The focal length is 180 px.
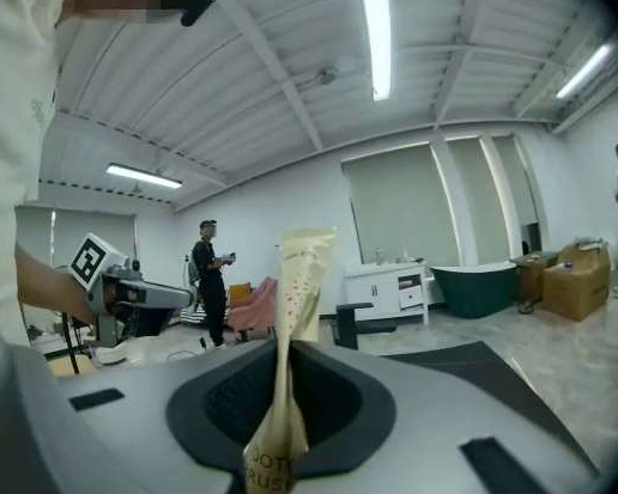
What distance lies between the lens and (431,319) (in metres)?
2.167

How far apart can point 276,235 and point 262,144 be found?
1596mm

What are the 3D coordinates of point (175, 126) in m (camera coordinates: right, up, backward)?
(-1.644, 1.567, -1.649)

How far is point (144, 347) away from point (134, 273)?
126.43 inches

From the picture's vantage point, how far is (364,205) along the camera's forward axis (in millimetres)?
2909

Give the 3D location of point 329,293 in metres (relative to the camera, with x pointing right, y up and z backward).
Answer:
(0.359, -0.779, -2.973)

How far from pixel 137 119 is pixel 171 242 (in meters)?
3.119

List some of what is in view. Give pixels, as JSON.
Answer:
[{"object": "tan pouch", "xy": [303, 284]}]

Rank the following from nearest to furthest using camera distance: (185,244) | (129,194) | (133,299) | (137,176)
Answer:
1. (133,299)
2. (137,176)
3. (129,194)
4. (185,244)

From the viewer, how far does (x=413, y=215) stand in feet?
8.933

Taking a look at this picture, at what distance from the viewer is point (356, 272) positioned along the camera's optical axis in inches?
91.55

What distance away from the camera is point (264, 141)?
2578 mm

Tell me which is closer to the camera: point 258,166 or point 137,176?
point 137,176

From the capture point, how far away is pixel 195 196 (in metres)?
3.565

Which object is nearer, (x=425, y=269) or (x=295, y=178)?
(x=425, y=269)

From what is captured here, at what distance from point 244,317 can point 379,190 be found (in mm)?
2756

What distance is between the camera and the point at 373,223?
9.444ft

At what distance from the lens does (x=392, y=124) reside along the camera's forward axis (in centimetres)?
245.5
